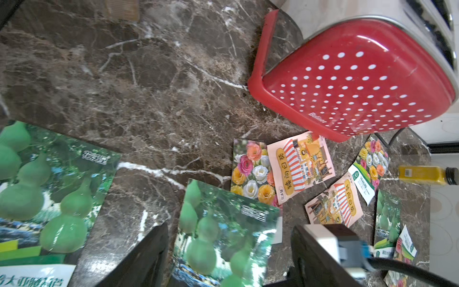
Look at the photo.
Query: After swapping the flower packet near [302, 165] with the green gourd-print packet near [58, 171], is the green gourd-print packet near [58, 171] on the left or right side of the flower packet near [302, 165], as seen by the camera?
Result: right
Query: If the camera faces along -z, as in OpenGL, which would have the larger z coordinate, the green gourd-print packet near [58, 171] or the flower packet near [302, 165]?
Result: the green gourd-print packet
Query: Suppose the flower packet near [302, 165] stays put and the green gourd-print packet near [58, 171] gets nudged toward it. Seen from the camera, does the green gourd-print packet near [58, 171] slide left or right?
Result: right
